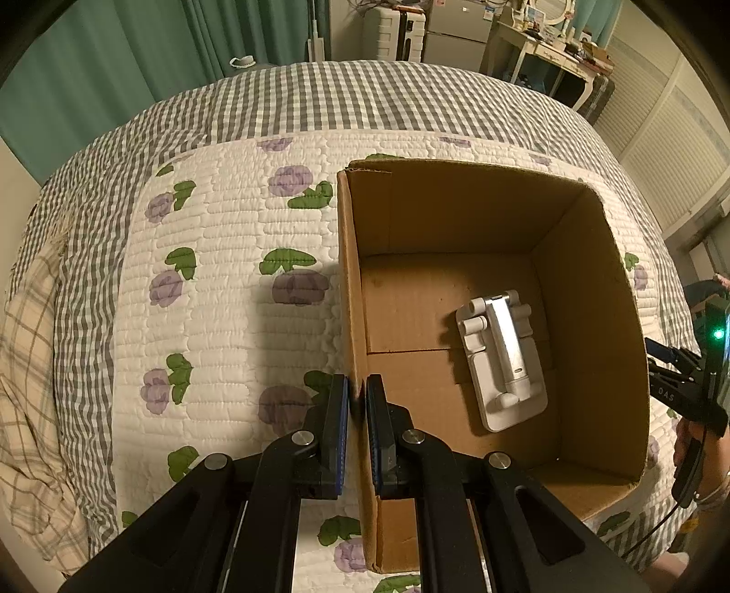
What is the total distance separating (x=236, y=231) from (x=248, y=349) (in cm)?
11.0

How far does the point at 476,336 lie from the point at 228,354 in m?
0.194

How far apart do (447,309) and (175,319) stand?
0.231m

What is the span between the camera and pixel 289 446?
0.074 metres

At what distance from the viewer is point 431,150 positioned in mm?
277

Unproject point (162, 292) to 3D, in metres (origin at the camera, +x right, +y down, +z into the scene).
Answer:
(-0.187, -0.018, 0.203)

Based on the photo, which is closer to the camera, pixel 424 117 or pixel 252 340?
pixel 252 340

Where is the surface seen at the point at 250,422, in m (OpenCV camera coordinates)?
(-0.092, 0.085, 0.191)

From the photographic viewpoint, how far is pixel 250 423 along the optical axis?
0.625 feet

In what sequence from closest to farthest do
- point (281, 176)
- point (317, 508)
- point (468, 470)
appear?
point (468, 470) → point (317, 508) → point (281, 176)

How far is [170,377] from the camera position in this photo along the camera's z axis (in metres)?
0.192

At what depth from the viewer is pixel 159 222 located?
8.62 inches

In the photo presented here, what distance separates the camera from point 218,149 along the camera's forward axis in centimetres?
24.9

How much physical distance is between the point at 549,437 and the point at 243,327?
0.272 m

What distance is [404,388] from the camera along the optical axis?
0.192 meters

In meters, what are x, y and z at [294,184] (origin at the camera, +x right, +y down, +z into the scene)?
(-0.072, -0.124, 0.245)

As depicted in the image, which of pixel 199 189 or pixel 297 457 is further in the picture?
pixel 199 189

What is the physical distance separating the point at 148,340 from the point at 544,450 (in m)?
0.359

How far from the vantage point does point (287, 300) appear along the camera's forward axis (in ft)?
0.710

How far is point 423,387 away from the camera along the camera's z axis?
193 millimetres

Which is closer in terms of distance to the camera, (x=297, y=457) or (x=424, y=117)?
(x=297, y=457)

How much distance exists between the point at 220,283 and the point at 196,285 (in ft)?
0.079

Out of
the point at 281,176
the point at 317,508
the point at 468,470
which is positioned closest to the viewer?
the point at 468,470
